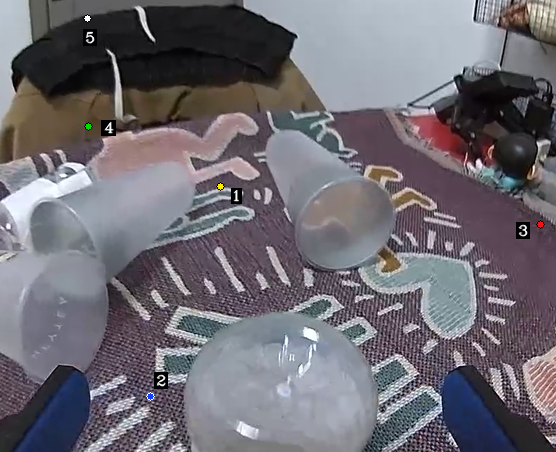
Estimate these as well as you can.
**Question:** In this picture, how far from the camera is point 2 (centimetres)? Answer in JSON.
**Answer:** {"answer_cm": 25}

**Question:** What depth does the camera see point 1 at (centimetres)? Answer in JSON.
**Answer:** {"answer_cm": 48}

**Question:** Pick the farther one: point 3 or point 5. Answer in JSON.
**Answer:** {"answer": "point 5"}

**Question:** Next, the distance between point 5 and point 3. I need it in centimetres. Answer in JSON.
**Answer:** {"answer_cm": 76}

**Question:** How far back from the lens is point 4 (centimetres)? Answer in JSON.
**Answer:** {"answer_cm": 64}

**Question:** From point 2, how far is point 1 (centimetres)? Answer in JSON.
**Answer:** {"answer_cm": 28}

